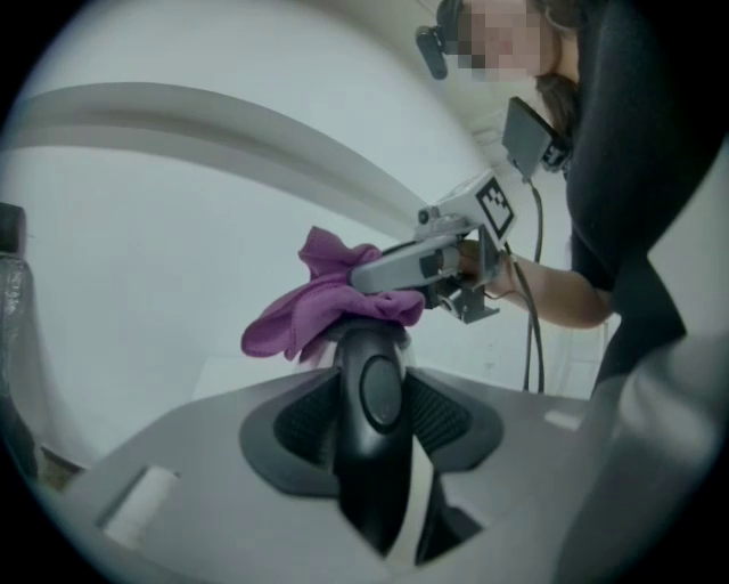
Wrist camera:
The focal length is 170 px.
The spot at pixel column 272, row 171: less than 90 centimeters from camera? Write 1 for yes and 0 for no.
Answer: 1
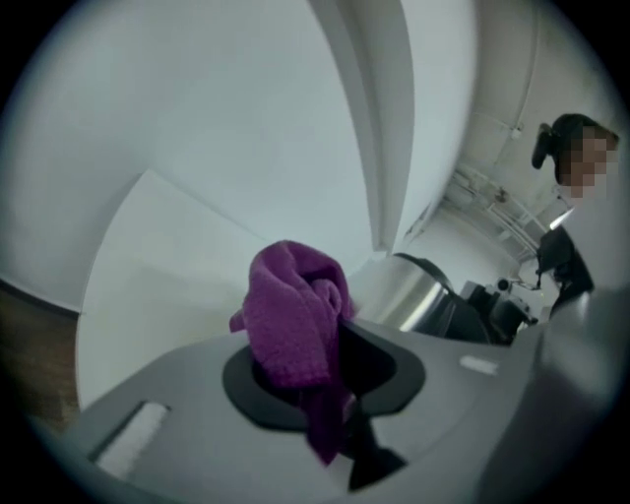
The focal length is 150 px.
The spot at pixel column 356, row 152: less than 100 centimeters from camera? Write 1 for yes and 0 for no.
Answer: 1
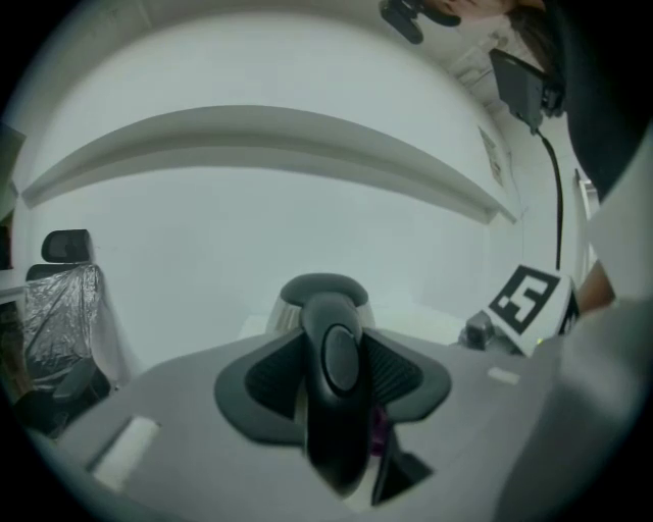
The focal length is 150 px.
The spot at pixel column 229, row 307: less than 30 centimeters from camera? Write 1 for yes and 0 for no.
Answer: 0
